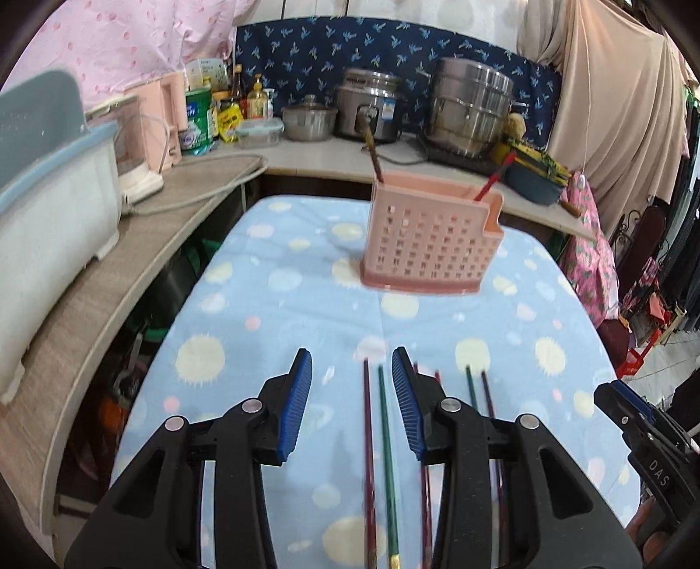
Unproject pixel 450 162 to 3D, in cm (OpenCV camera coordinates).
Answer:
(31.4, -38.1, 74.5)

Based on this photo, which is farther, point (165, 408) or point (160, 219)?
point (160, 219)

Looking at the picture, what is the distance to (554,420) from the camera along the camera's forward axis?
22.9cm

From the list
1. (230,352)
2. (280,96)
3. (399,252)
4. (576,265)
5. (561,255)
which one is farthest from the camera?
(280,96)

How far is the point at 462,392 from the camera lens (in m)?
0.26

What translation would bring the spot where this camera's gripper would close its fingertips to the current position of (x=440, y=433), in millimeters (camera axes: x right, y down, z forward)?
(26, 8, -65)

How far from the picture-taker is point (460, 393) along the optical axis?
0.862 ft

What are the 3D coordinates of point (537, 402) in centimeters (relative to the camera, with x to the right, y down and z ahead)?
(23.0, 14.6, 25.0)

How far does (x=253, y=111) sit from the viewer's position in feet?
2.67

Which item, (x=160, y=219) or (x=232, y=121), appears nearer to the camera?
(x=160, y=219)

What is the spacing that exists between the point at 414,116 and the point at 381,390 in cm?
115.6

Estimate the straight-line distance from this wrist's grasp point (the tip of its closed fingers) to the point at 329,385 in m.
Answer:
0.15

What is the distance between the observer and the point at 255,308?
12.74 inches

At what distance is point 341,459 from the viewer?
0.20 m

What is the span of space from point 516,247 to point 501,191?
0.30m

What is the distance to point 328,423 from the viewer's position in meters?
0.23

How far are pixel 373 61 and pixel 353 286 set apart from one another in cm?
100.9

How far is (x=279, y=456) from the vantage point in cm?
6.2

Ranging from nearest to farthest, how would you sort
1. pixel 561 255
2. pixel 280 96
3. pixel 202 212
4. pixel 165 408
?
pixel 165 408 → pixel 202 212 → pixel 561 255 → pixel 280 96

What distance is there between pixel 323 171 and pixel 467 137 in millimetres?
473

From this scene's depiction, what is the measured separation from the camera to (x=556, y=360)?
0.967 ft

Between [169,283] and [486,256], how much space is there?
58.7 cm

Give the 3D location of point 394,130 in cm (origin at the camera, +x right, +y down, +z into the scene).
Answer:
(15.4, -54.0, 82.8)

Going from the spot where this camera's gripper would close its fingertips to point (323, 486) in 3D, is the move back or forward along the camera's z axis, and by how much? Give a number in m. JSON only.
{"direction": "forward", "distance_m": 0.055}

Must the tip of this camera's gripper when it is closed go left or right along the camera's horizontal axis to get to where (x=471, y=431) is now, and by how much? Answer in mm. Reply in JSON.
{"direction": "right", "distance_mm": 33}

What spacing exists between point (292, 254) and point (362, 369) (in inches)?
8.52

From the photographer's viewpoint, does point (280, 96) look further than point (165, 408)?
Yes
